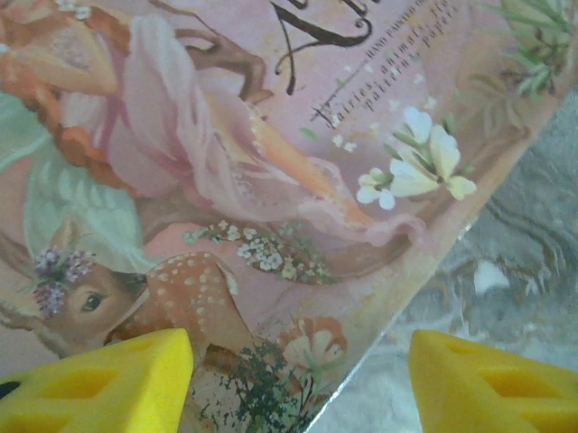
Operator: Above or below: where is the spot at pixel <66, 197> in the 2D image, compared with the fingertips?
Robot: Above.
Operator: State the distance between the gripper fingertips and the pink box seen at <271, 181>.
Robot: 4.6 centimetres.
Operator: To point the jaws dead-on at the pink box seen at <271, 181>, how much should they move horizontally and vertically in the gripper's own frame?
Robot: Left 0.8 centimetres, up 3.7 centimetres.
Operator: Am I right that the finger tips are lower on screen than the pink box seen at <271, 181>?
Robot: Yes.
